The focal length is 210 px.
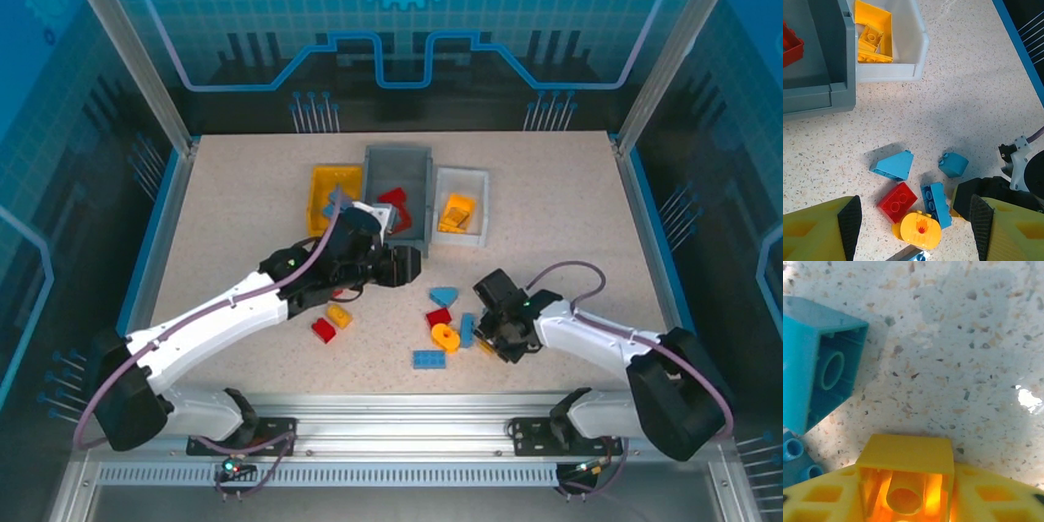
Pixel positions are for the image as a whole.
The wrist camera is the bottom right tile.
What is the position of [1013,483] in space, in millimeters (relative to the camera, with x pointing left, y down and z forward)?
(-32, 30, 70)

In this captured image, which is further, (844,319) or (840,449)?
(840,449)

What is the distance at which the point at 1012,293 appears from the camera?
2.56 inches

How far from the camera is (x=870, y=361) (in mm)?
81

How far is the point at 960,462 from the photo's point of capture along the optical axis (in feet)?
0.290

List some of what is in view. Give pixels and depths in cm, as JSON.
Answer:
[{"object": "small yellow lego", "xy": [906, 458], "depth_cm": 7.1}, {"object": "blue sloped lego", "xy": [804, 372], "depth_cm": 5.3}]

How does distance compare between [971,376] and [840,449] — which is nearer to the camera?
[971,376]

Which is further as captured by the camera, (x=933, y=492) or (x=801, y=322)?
(x=933, y=492)

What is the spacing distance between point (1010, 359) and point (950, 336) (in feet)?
0.069

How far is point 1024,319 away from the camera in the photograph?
0.067m

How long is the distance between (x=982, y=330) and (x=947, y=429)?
0.129 feet

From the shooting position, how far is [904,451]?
0.075 m

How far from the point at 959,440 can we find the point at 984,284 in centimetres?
5.6

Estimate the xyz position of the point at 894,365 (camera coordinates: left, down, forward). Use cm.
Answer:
(0.7, -1.0, 8.0)

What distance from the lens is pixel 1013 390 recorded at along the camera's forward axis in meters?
0.075

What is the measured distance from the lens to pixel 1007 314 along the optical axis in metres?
0.067

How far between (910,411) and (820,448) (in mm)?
51

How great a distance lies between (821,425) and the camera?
0.096 meters
